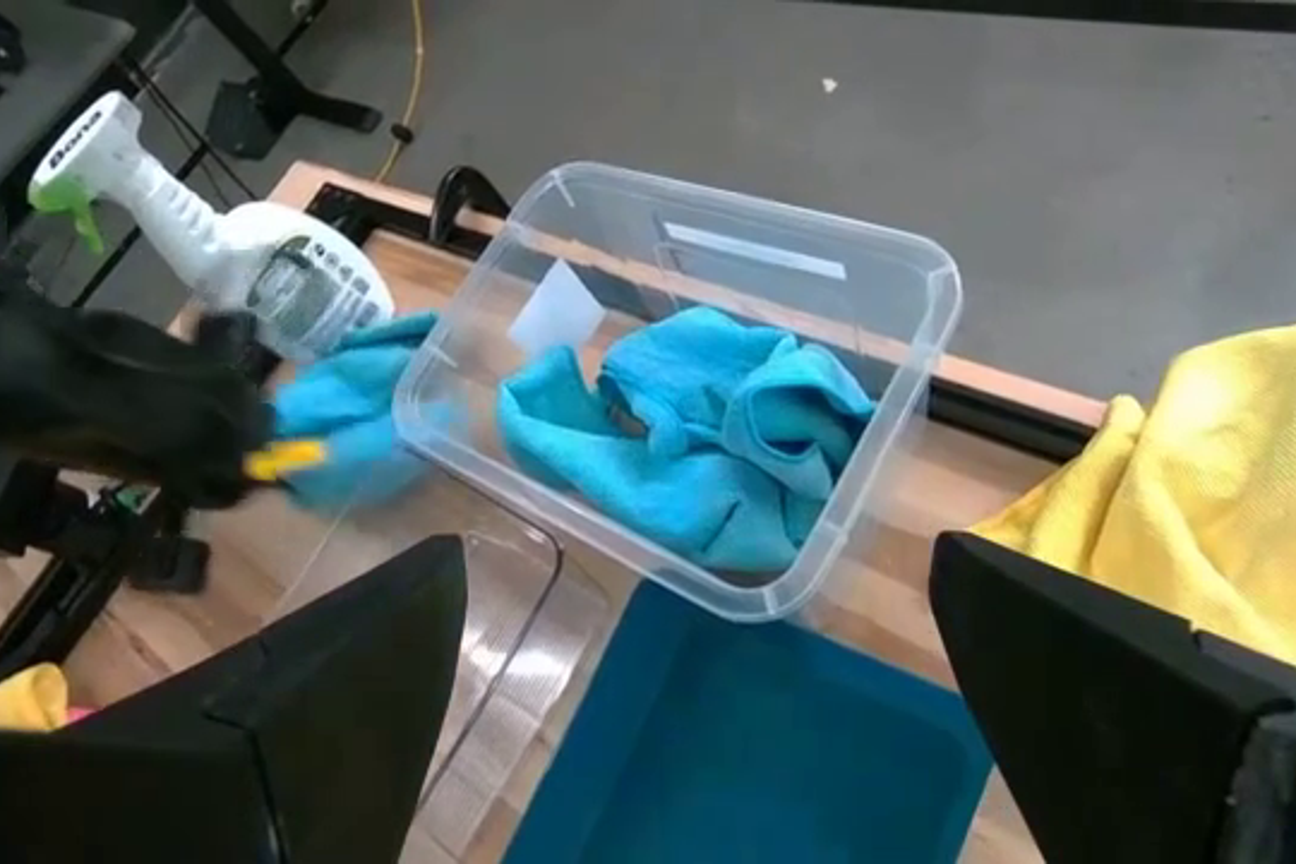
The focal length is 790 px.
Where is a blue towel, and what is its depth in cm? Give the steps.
Position in the image: (337, 399)
Edges: (355, 334), (355, 502)
Apparent size = 502 - 334 = 168 px
True size ≈ 13.8 cm
Distance = focal length × true size / apparent size = 790 × 13.8 / 168 = 64.9 cm
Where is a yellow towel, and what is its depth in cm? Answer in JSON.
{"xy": [1215, 507], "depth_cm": 37.5}
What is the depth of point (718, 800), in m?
0.42
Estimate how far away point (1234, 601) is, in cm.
36.4
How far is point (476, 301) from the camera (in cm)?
44.5
